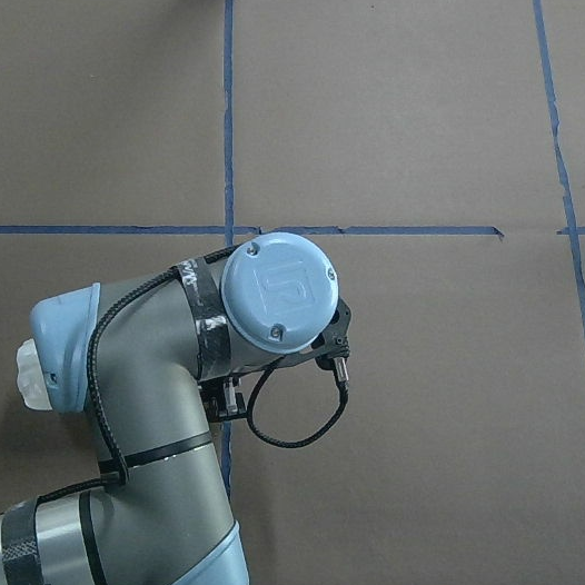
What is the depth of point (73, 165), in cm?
92.9
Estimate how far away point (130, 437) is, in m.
0.474
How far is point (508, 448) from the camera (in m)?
0.813
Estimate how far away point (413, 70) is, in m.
0.981
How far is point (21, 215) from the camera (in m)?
0.899
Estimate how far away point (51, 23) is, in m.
0.999
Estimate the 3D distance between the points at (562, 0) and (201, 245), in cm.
58.8
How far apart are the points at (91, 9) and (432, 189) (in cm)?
49.9
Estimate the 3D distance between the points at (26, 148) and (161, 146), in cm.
16.3
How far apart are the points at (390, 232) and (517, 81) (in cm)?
27.5
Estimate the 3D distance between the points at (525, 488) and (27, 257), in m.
0.594
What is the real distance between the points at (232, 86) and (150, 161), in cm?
14.7
